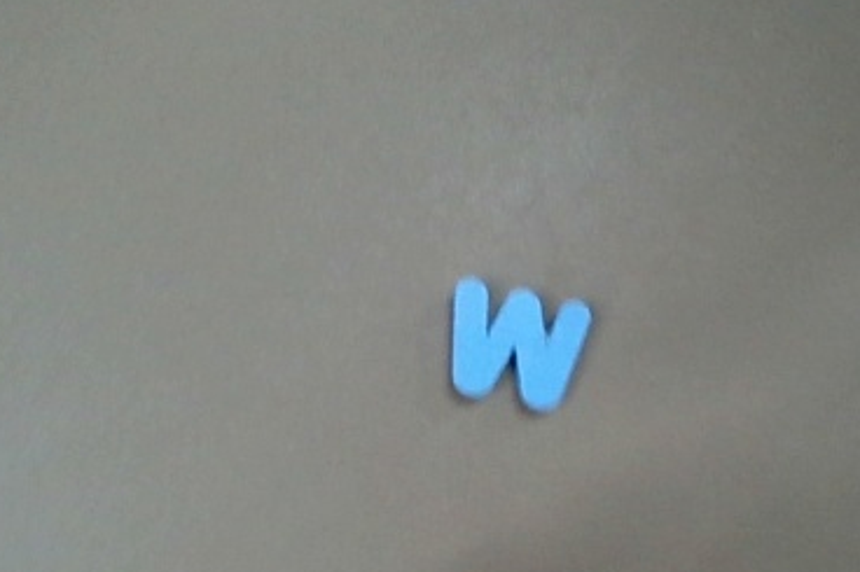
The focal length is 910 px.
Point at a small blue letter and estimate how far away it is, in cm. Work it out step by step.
Pixel: (517, 346)
Opposite edges: (451, 333), (577, 361)
Apparent size = √((577 − 451)² + (361 − 333)²) = 129 px
True size ≈ 3.5 cm
Distance from the camera = focal length × true size ÷ apparent size = 910 × 3.5 ÷ 129 = 24.7 cm
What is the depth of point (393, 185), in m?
0.254
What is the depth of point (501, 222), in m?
0.258
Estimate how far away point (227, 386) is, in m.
0.244
